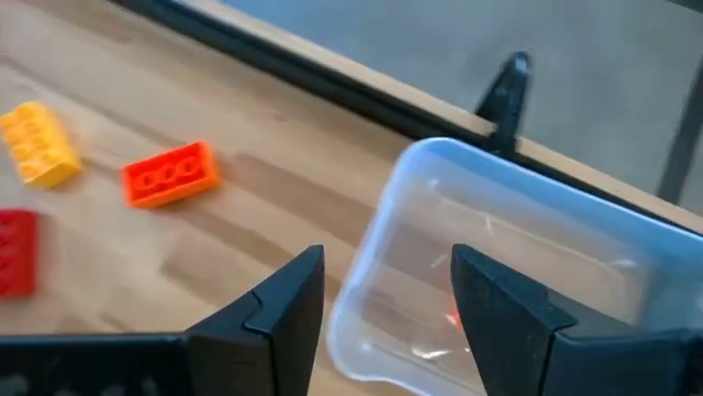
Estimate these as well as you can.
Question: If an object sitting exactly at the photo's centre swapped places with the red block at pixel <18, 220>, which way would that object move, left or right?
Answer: Left

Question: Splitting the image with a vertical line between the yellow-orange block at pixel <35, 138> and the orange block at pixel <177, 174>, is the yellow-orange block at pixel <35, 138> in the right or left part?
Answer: Left

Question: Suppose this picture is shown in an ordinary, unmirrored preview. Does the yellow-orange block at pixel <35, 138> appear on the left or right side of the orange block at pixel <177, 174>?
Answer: Left

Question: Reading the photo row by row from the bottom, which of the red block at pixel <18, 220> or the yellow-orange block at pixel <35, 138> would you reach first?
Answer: The red block

